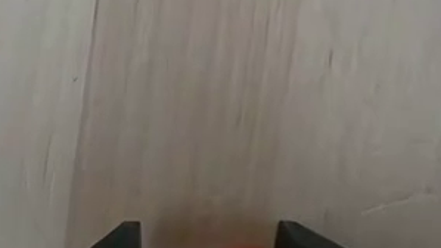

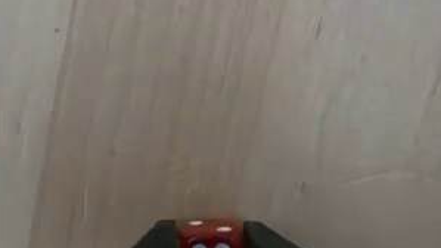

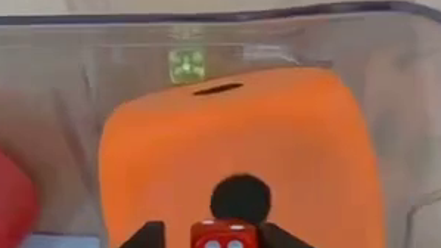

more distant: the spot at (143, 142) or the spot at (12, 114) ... The spot at (12, 114)
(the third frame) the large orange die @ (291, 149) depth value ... 5.4 inches
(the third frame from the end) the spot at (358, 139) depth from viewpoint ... 4.1 inches
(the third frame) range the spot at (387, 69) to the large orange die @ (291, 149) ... 3.8 inches
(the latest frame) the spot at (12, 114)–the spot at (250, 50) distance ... 4.3 inches
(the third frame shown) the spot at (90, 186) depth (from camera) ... 8.5 inches
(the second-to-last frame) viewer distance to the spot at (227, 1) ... 4.1 inches
